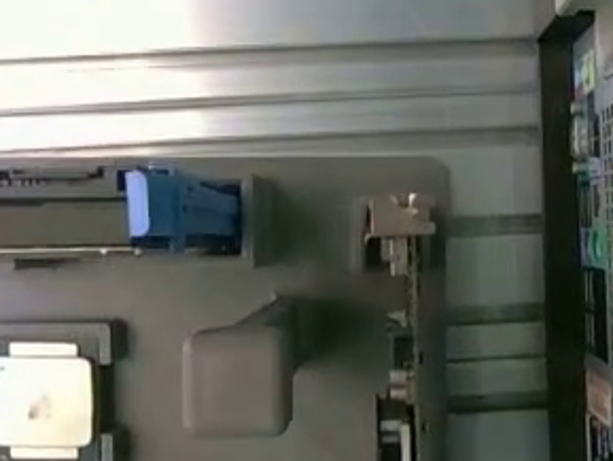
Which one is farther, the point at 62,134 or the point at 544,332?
the point at 62,134

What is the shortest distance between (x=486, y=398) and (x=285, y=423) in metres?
0.162

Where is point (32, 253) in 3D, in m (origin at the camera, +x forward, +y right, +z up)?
(0.232, -0.071, -0.006)

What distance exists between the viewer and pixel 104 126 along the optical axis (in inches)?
15.25

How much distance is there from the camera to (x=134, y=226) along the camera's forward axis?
216 mm

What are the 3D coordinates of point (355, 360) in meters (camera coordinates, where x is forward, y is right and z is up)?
(0.370, 0.022, -0.058)

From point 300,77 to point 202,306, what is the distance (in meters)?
0.110

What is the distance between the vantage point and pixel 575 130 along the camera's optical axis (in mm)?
335

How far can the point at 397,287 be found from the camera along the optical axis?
1.209 ft

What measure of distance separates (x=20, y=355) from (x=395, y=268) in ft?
0.571

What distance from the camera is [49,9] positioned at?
15.37 inches

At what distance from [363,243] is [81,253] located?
0.129 meters

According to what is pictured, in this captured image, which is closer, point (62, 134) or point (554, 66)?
point (554, 66)

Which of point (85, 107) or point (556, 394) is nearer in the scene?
point (556, 394)

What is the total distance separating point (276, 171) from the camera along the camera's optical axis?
1.227ft

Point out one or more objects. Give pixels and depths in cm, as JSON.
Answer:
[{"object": "silver metal bracket", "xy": [406, 224], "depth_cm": 24.8}]

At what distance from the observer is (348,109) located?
0.376m

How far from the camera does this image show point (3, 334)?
0.371 meters
